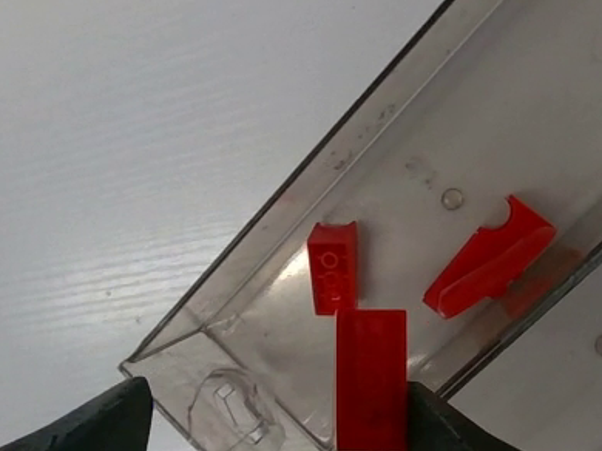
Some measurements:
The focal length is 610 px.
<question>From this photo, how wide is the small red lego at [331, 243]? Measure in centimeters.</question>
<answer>1.7 centimeters.</answer>
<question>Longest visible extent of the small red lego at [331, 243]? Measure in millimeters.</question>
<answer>34 millimeters.</answer>
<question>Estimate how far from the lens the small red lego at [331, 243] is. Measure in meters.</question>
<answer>0.220 meters.</answer>
